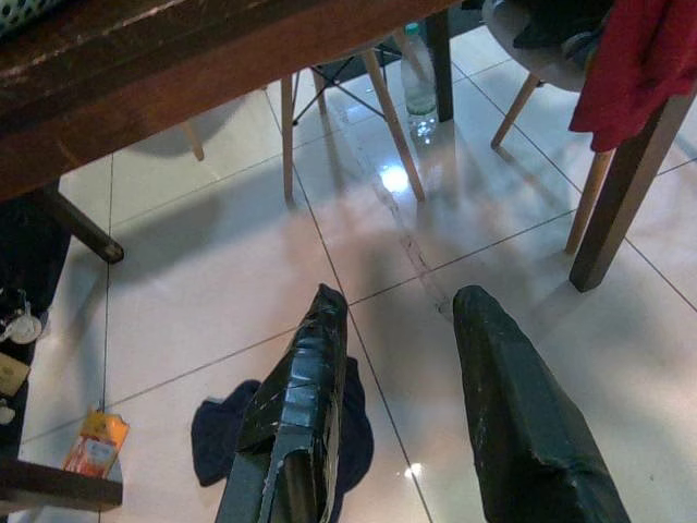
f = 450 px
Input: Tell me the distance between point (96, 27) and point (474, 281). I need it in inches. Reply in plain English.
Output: Going straight from point (96, 27) to point (474, 281) covers 30.2 inches.
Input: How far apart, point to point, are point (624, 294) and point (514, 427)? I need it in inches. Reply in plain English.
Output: The Euclidean distance from point (624, 294) to point (514, 427) measures 34.8 inches.
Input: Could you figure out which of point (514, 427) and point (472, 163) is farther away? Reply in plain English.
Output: Measured from the camera, the farther of point (514, 427) and point (472, 163) is point (472, 163).
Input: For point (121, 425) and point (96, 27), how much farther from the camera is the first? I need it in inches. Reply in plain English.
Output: The distance from the camera to point (121, 425) exceeds that to point (96, 27) by 24.3 inches.
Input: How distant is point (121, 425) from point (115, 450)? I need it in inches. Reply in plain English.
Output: Measured in 3D, the distance from point (115, 450) to point (121, 425) is 1.8 inches.
